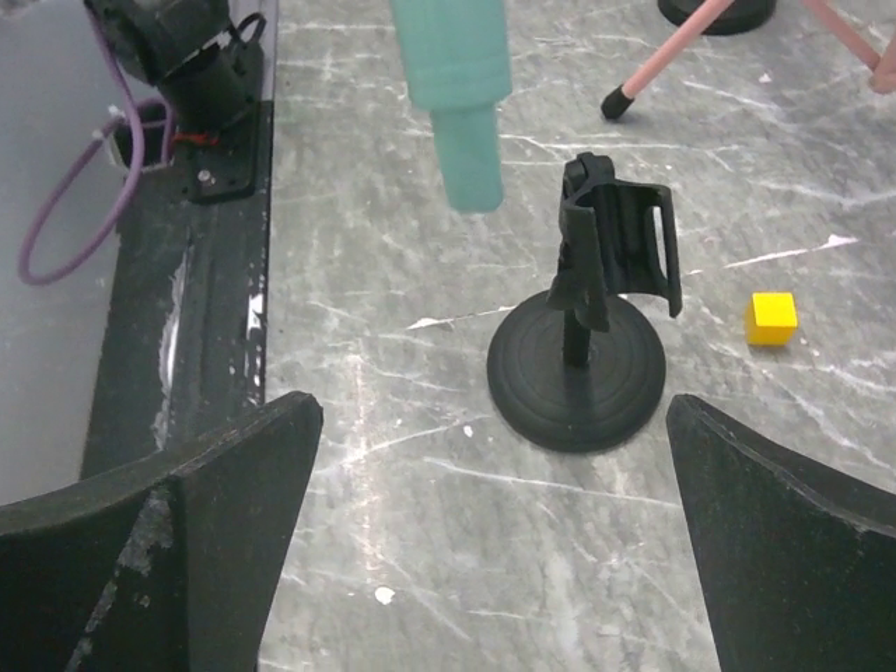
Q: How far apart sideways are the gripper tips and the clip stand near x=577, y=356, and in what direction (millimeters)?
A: 45 millimeters to the right
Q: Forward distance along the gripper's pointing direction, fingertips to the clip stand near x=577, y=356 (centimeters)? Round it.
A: 15 centimeters
